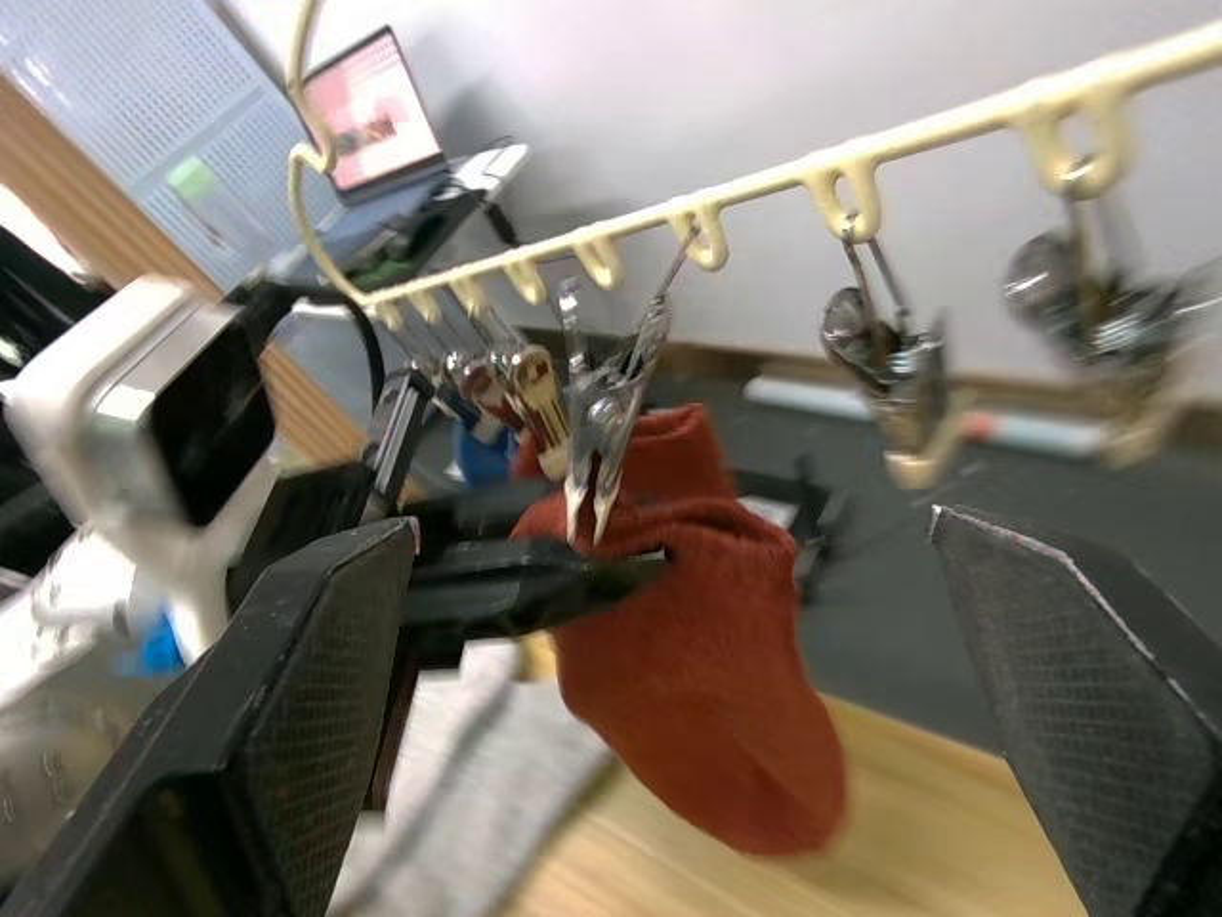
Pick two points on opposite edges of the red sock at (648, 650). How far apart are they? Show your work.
Physical size ≈ 6.7 cm
Edges: (559, 671), (794, 618)
Size in the image = √((794 − 559)² + (671 − 618)²) = 241 px
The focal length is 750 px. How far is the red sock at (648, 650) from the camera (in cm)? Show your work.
Depth = focal length × physical size / size in the image = 750 × 6.7 / 241 = 20.9 cm
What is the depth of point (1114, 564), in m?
0.075
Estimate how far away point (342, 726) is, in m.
0.077
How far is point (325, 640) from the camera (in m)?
0.074
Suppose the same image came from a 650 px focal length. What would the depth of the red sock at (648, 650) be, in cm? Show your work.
Depth = focal length × physical size / size in the image = 650 × 6.7 / 241 = 18.1 cm
